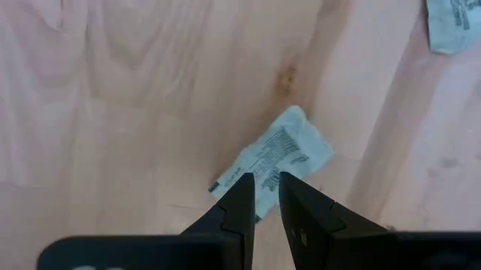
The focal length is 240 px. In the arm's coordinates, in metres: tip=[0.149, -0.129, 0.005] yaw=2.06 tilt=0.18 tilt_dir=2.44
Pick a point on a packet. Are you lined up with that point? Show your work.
Packet: pixel (274, 160)
Where the gripper would land: (256, 164)
Error right in the picture ~ 0.010 m
Error up in the picture ~ 0.002 m
Picture right, in the arm's axes = (cos(yaw), sin(yaw)) = (cos(2.06), sin(2.06)) = (-0.470, 0.883)
Picture up, in the arm's axes = (-sin(yaw), cos(yaw)) = (-0.883, -0.470)
Move = error right * picture right + error up * picture up = 0.010 * (-0.470, 0.883) + 0.002 * (-0.883, -0.470) = (-0.006, 0.008) m
New position = tip + move = (0.149, -0.129) + (-0.006, 0.008) = (0.143, -0.121) m
Distance to move = sqrt((-0.006)**2 + 0.008**2) = 0.010 m
Lined up (within 0.02 m)? 0.010 < 0.02, so yes
